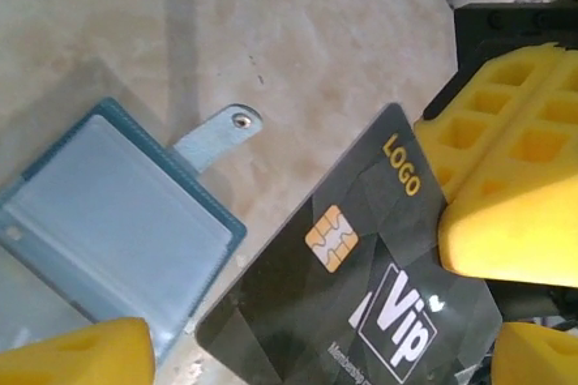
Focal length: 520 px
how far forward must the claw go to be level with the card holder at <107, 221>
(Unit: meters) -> 0.128m
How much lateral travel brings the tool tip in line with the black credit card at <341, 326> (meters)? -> right 0.003m
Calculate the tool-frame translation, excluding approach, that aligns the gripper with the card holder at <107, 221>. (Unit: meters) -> left 0.098m; down 0.056m
